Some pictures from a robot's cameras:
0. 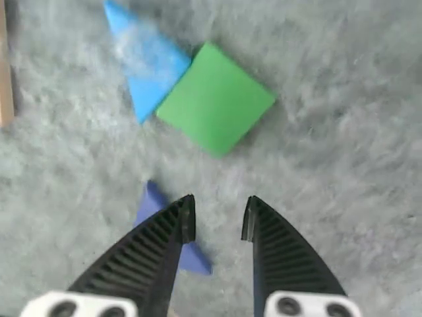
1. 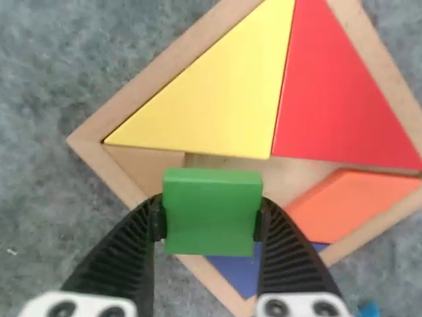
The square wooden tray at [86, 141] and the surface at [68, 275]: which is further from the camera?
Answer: the surface at [68, 275]
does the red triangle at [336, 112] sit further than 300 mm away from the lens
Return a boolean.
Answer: false
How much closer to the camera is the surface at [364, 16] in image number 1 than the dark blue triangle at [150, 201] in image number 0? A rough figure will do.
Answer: 34 mm
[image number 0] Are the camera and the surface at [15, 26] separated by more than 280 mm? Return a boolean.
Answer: false
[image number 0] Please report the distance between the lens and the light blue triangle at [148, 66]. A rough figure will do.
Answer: 108 mm
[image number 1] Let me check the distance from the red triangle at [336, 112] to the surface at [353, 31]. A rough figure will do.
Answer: 30 mm
